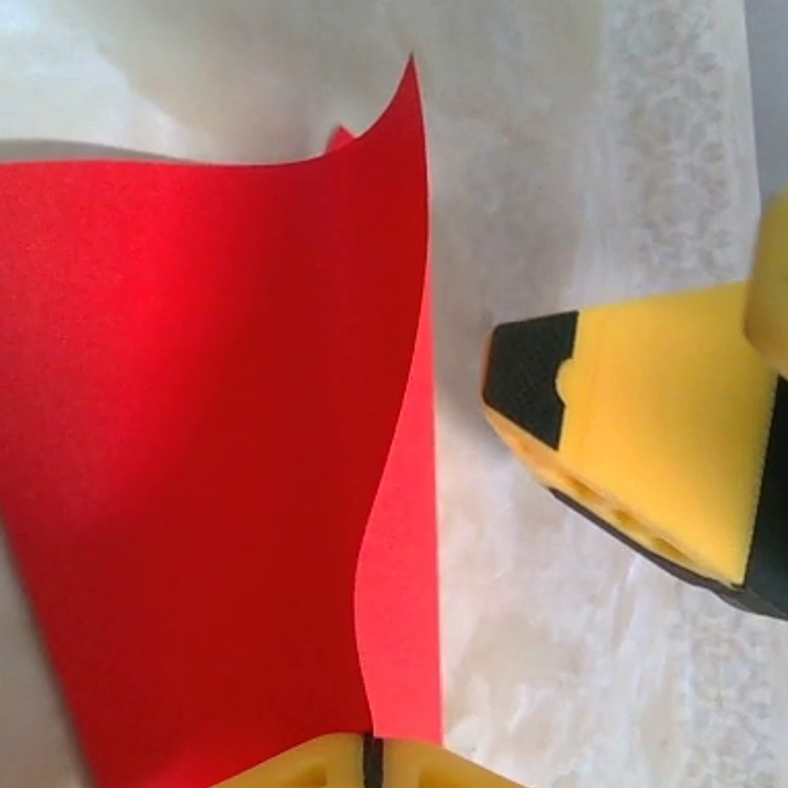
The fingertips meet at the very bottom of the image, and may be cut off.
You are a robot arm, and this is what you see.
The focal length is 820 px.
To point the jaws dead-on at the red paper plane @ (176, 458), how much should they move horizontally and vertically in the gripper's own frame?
Left: 2.6 cm and up: 2.9 cm

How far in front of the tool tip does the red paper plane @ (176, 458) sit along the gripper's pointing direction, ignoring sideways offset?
2.7 cm

